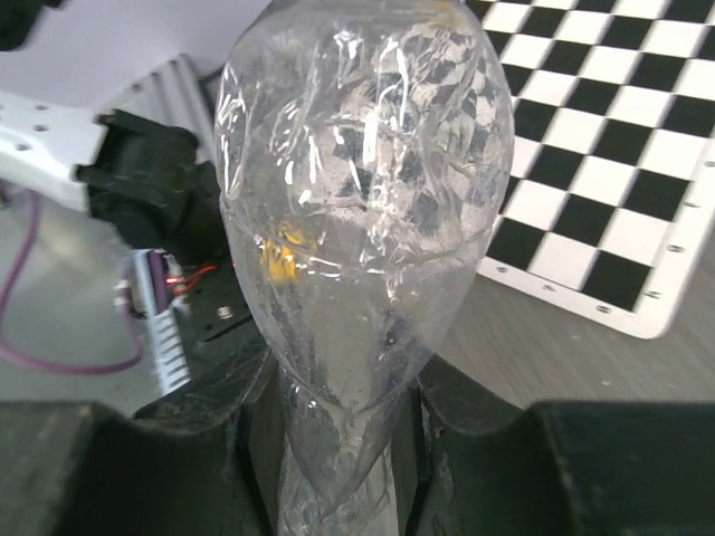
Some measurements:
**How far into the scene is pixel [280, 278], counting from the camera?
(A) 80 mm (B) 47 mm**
(A)

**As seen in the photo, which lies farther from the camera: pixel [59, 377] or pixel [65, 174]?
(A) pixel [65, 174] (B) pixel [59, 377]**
(B)

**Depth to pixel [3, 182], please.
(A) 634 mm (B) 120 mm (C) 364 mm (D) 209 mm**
(A)

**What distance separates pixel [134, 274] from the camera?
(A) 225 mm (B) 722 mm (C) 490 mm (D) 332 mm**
(C)

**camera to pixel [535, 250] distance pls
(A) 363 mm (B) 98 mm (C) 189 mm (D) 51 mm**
(A)

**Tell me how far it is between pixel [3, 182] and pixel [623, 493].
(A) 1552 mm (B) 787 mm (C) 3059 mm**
(B)

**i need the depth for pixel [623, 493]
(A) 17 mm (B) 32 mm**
(B)

